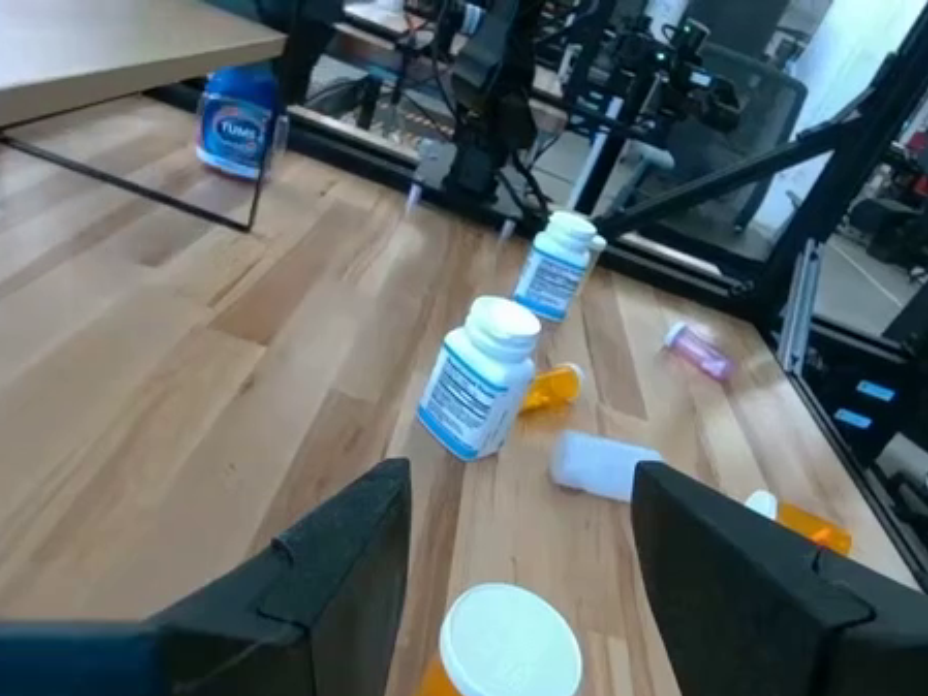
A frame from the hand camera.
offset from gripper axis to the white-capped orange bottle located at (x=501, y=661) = left: 0.2 centimetres, down: 9.2 centimetres
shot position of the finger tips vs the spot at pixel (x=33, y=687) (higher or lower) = higher
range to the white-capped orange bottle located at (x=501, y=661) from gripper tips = 11.1 centimetres
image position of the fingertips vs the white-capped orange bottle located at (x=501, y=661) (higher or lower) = higher
